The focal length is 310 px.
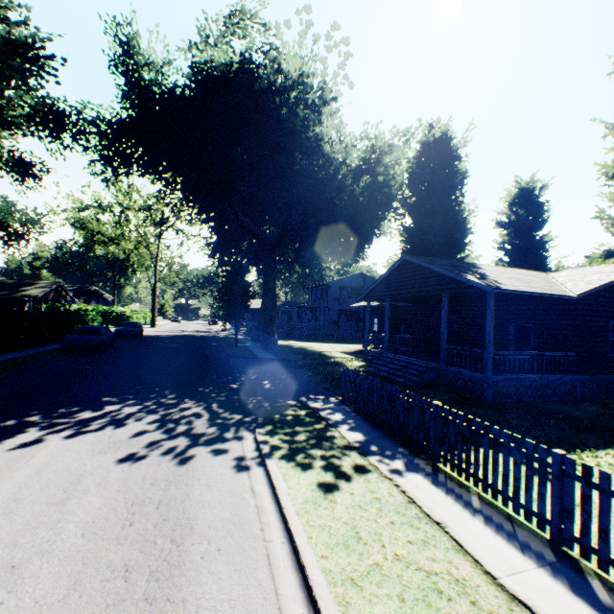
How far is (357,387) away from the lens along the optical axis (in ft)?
33.5

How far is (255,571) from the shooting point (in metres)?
3.63

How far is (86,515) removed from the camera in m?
4.42

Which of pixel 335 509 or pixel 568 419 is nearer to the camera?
pixel 335 509

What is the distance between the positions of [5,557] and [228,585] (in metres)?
2.70

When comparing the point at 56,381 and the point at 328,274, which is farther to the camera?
the point at 328,274

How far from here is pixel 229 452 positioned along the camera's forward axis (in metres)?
6.70

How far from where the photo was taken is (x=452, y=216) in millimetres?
24828

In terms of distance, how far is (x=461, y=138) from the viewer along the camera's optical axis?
2669 cm

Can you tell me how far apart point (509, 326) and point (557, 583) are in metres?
15.5

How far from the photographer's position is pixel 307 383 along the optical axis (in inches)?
550

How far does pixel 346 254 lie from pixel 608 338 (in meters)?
23.0

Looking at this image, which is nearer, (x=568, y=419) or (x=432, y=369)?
(x=568, y=419)

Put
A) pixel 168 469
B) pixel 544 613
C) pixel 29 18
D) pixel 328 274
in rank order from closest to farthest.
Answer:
pixel 544 613, pixel 168 469, pixel 29 18, pixel 328 274

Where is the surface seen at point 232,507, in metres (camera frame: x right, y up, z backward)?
(-1.17, -3.14, -4.82)

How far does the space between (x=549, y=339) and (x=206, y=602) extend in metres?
17.2

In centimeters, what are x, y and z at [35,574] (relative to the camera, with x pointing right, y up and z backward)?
(-303, -298, -342)

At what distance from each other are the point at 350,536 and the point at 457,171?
28.8 m

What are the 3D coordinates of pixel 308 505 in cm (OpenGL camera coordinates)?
(2, -308, -478)

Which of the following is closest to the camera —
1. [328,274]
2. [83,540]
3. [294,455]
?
[83,540]

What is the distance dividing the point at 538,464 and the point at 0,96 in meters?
34.4

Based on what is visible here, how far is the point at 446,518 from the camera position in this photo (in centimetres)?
463

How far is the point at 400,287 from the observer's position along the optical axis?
18.0m
